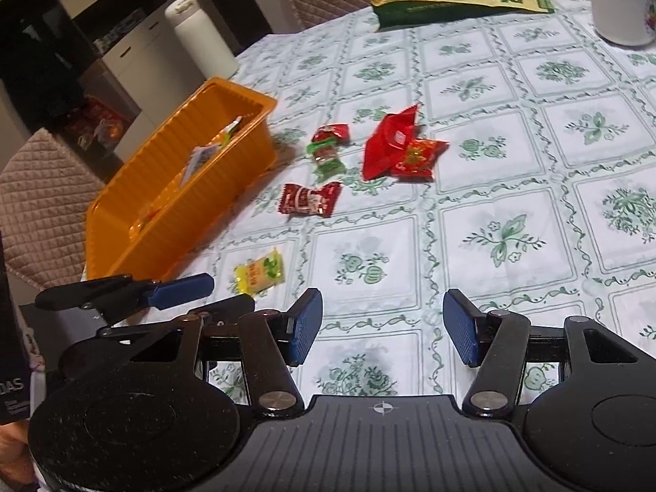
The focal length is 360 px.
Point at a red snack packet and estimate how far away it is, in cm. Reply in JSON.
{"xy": [384, 147], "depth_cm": 28.7}
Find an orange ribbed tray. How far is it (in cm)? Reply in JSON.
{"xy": [146, 184], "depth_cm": 42.0}
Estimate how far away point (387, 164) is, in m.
0.291
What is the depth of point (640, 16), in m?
0.256
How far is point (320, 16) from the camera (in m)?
1.099
